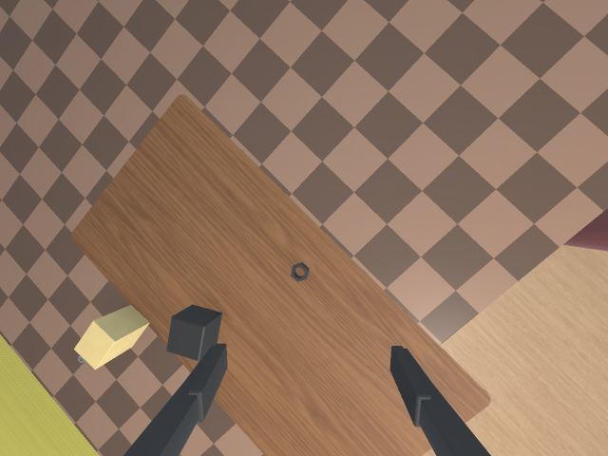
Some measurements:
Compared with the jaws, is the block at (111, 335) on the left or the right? Left
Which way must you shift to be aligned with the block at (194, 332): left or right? Left
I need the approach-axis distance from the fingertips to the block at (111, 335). Approximately 0.155 metres
